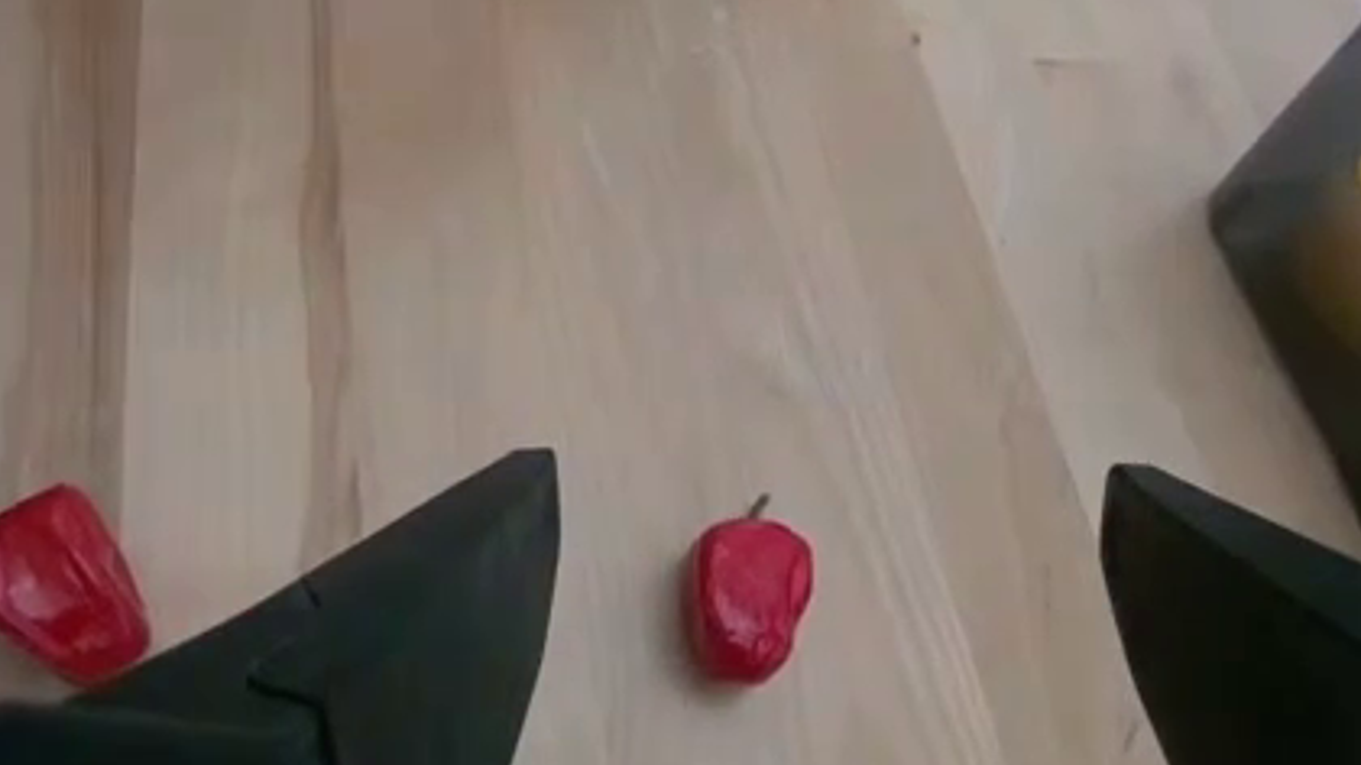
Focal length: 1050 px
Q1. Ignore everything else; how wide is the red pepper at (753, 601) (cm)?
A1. about 2.9 centimetres

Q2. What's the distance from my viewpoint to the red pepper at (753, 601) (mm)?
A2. about 229 millimetres

